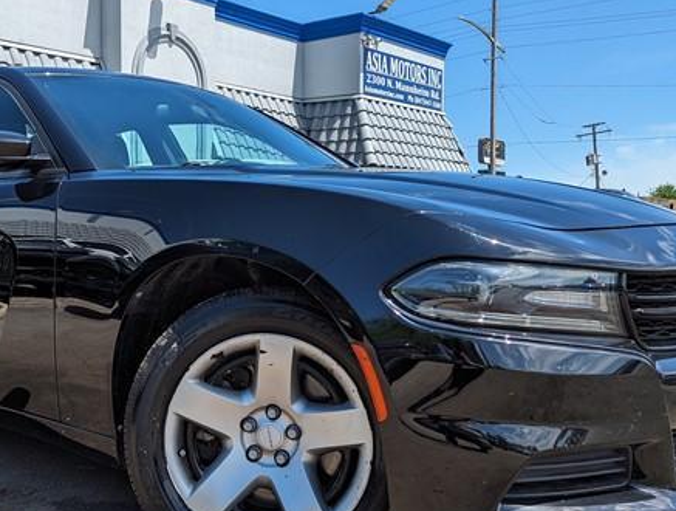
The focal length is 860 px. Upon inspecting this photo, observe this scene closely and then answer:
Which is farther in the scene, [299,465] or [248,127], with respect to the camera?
[248,127]

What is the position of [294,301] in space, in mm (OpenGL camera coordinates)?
(-114, -118, -2223)

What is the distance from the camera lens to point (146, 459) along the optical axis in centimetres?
232

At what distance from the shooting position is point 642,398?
2085 mm

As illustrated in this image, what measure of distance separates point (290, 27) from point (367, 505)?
16.2 meters

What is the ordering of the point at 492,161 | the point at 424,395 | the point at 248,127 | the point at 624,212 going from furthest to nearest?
the point at 492,161 > the point at 248,127 > the point at 624,212 > the point at 424,395

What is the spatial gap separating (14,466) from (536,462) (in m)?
2.09

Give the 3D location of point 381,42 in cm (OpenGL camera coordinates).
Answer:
(86, 438, -1790)

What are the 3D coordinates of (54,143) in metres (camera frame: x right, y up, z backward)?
(-0.95, 0.38, -2.81)

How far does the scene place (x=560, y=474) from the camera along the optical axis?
2066 mm

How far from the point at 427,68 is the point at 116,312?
18.0 meters

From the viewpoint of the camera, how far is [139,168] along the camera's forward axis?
275cm

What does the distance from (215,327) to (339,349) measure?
1.16 ft

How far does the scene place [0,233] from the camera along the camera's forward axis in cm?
274

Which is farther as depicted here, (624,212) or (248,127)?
(248,127)

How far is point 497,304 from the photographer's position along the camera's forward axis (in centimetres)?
204

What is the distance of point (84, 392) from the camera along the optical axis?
2519 mm

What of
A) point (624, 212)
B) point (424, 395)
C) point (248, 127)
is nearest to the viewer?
point (424, 395)

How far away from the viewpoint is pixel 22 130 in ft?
9.78

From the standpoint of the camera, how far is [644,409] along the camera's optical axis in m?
2.09

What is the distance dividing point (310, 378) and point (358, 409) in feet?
0.53

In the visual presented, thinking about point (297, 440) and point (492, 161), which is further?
point (492, 161)

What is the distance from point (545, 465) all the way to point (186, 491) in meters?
0.92
